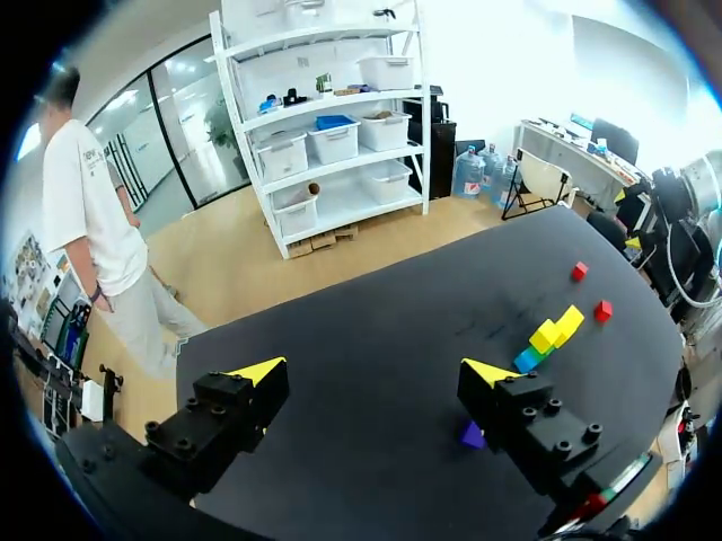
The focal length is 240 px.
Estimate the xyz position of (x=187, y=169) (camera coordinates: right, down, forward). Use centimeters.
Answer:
(-226.9, -130.6, 204.9)

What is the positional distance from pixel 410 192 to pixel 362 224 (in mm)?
452

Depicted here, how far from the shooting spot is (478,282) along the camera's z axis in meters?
0.420

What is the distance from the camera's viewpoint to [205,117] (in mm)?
1737

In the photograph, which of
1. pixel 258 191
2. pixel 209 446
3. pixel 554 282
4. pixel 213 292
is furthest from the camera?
pixel 213 292

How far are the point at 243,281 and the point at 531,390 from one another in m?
1.737

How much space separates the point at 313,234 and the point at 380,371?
137.8cm

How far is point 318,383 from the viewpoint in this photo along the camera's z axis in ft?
1.053

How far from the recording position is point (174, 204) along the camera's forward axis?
2.214 metres

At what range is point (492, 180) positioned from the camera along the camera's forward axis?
5.906ft

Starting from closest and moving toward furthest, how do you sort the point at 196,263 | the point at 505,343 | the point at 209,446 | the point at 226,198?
the point at 209,446, the point at 505,343, the point at 196,263, the point at 226,198

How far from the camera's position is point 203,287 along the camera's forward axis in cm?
148.9

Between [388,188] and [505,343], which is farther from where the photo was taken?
[388,188]

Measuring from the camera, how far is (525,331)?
338 millimetres

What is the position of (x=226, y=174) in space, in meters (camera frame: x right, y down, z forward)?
(-1.840, -1.281, 2.389)

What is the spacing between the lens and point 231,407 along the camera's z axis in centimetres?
6.2

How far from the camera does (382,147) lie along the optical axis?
4.443 feet

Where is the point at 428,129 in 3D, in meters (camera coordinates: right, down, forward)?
(0.368, -0.960, 1.313)

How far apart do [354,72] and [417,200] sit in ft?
3.640

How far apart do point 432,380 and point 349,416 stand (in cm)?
12.9

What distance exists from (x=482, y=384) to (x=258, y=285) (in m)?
1.597

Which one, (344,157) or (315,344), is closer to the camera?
(315,344)
